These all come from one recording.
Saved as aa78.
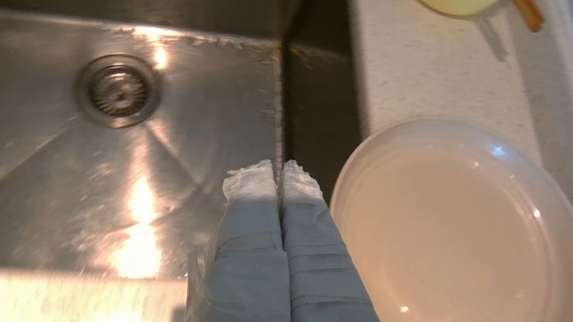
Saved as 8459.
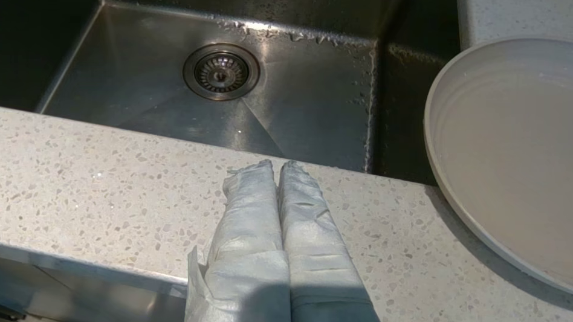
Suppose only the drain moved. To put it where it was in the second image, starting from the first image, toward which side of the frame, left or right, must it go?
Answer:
right
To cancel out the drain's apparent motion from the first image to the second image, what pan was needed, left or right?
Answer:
right
